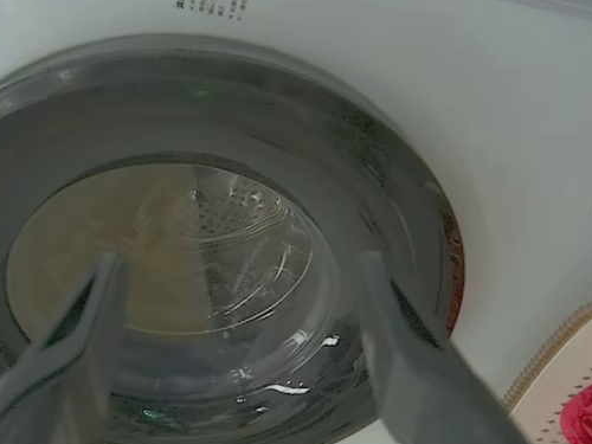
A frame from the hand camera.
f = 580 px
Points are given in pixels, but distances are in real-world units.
What's the straight distance from the point at 150,127 over to the point at 579,338?
Approx. 40.9 centimeters

What's the distance to the point at 150,127 from the camera position?
Approx. 39.3 centimeters

I wonder if the point at 579,338 is further away from the camera than the point at 71,83. (yes/no)
Yes

The point at 586,394 is further than the point at 68,110 by how much?
Approx. 20.5 centimeters

Find the depth of the point at 11,429.
Approx. 7.0 centimeters

I'd like to know the distance between the point at 71,83 and the point at 586,394.
Approx. 52.9 centimeters

What distance is the point at 277,379 from the camera at?
Approx. 61.6 centimeters

